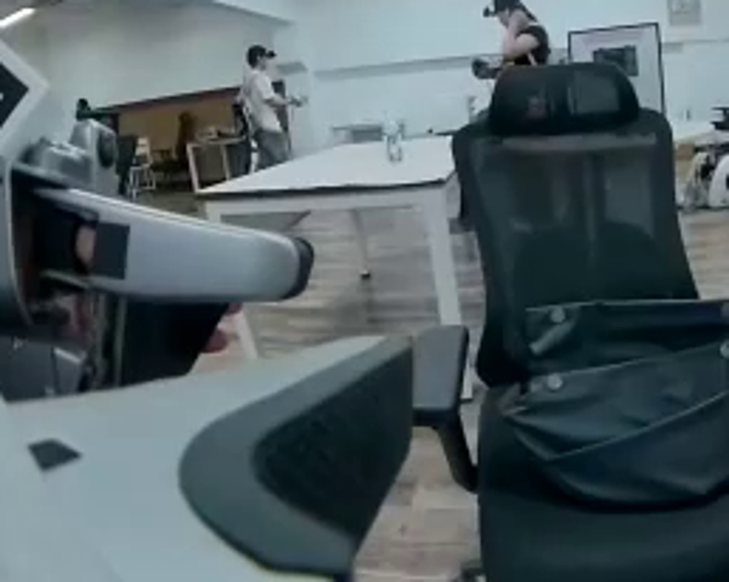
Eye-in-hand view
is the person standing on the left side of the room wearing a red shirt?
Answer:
No, the shirt is white or cream.
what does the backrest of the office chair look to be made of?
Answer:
It looks like a dark mesh fabric in a plastic frame.
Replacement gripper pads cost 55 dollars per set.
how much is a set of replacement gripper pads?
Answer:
A set costs 55 dollars.
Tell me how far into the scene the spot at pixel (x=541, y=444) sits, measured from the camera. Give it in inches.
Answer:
~21.2 inches.
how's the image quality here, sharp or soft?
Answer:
It's fairly soft and low-res, with background details blurred.
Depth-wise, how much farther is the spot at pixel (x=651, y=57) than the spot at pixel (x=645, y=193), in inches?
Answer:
~20.7 inches.
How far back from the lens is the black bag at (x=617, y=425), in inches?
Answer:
~19.5 inches.
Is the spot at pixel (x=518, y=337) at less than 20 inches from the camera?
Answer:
No.
